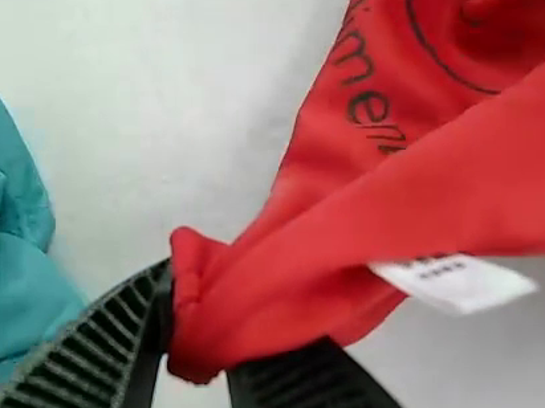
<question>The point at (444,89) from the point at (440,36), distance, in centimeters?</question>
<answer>About 2.2 centimeters, straight-line.</answer>
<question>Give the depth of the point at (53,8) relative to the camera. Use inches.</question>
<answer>The camera is 11.8 inches from the point at (53,8).</answer>
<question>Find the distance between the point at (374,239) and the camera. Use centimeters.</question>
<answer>It's about 11.3 centimeters away.</answer>
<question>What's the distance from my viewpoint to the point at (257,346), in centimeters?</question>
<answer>The camera is 10.5 centimeters from the point at (257,346).</answer>
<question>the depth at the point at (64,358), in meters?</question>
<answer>It's about 0.097 meters away.</answer>
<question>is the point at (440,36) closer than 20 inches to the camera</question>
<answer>Yes.</answer>
